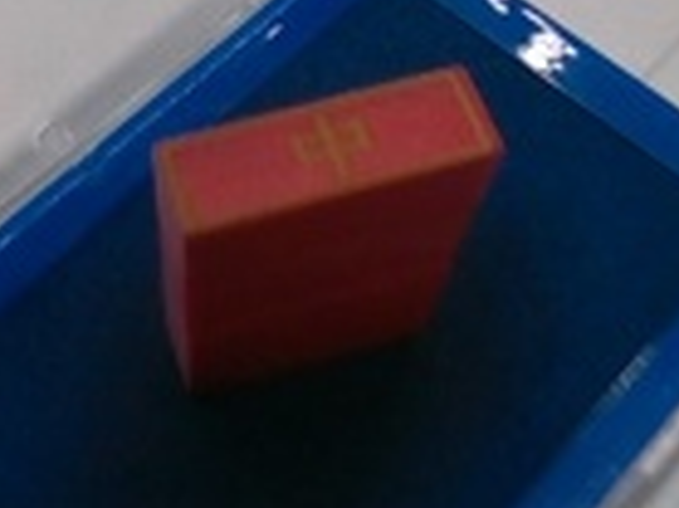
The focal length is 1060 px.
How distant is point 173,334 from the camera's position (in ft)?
0.45

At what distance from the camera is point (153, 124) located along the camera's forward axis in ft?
0.49

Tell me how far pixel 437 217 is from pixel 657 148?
59mm

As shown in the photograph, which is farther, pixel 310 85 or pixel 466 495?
pixel 310 85

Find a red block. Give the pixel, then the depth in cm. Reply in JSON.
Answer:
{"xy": [324, 222], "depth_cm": 10.8}

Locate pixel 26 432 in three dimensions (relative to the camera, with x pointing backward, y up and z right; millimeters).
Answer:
(-131, -23, -40)

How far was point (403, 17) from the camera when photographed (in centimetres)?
16.8

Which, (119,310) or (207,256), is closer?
(207,256)

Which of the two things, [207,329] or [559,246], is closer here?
[207,329]

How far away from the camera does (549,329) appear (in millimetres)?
145

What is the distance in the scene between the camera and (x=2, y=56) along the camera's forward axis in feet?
0.57

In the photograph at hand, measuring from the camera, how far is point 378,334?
138mm

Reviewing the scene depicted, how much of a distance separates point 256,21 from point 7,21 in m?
0.05

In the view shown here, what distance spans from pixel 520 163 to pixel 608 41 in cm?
4.3

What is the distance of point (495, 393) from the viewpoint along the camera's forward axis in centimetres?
14.0

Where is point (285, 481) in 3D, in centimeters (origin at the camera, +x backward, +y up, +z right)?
(-13.1, -2.9, -0.7)

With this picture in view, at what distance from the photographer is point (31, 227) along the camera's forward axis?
0.14 metres
